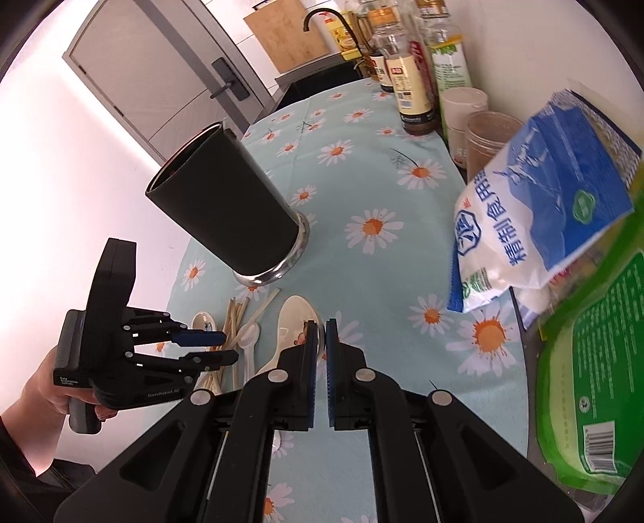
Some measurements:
> What distance is there between the cream ceramic spoon at <292, 322> and the spot at <242, 353> (cm)?
14.2
> Give me the depth of the spot at <415, 196>. [cm]
25.5
> closest to cam between the spot at <242, 353> and the cream ceramic spoon at <292, 322>?
cream ceramic spoon at <292, 322>
> Determine whether the spot at <280, 270> is positioned farther from the camera than the spot at <489, 322>.
yes
> Is it the case that the spot at <518, 167> lies farther from the camera than the spot at <361, 118>?
no
> the camera and the spot at <328, 255> less than 10 cm apart?
no
> Taking depth into account, what's the distance between the spot at <415, 196> and the spot at <361, 118> (cm)?
25.7
